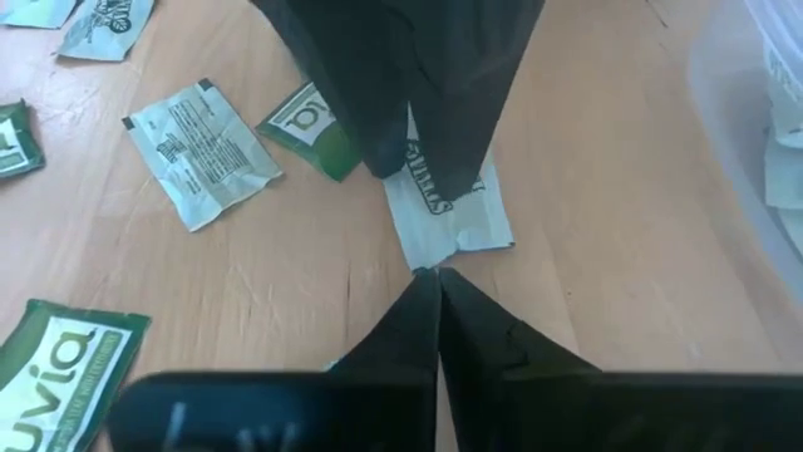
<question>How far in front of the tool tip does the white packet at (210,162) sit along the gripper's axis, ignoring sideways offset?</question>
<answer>around 0.041 m</answer>
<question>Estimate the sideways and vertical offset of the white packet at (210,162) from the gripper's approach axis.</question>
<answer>left by 0.076 m, then up by 0.027 m</answer>
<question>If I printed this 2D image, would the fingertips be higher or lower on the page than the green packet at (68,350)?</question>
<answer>higher</answer>
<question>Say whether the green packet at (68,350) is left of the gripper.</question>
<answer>yes</answer>
